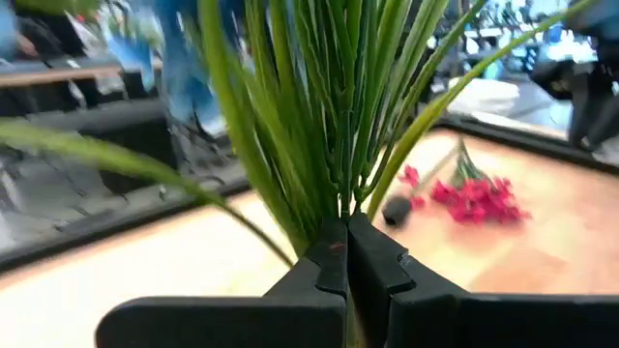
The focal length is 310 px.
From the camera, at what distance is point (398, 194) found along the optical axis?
0.46 meters

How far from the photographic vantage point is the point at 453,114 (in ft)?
2.55

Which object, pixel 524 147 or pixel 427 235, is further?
pixel 524 147

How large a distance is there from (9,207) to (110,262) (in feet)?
7.76

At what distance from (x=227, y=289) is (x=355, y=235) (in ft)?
0.83

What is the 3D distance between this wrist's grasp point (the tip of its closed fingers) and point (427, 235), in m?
0.30

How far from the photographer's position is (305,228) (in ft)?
0.37

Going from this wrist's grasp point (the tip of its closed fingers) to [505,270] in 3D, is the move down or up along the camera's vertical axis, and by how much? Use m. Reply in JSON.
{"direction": "down", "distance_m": 0.078}

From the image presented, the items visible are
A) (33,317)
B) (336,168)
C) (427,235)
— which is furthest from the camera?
(427,235)

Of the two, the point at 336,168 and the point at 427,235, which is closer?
the point at 336,168

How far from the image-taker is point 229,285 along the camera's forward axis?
30.7cm

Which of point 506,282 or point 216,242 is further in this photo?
point 216,242

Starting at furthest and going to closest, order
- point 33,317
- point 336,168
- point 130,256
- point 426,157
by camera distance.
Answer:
point 426,157 → point 130,256 → point 33,317 → point 336,168

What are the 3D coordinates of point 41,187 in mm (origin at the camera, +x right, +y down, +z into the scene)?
(-1891, 68, 2162)

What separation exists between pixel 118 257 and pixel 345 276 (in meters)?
0.36

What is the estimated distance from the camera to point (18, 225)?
5.932 ft

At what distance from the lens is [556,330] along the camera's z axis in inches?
1.39

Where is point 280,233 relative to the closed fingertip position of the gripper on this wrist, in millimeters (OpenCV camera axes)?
(-49, 49, 272)

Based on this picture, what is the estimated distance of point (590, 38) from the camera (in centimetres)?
29.9

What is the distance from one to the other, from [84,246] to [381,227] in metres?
0.35

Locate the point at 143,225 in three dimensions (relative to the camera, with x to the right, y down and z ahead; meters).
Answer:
(-0.212, 0.061, 0.392)

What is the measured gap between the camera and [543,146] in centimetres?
57.8

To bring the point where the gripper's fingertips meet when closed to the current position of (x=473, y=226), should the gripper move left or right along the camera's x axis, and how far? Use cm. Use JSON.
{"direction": "right", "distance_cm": 19.3}

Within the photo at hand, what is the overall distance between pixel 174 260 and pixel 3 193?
2.57 meters

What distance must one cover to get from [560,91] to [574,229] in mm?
173

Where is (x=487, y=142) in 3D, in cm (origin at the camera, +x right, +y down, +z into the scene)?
(37.1, -7.3, 65.8)

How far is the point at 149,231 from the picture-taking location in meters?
0.38
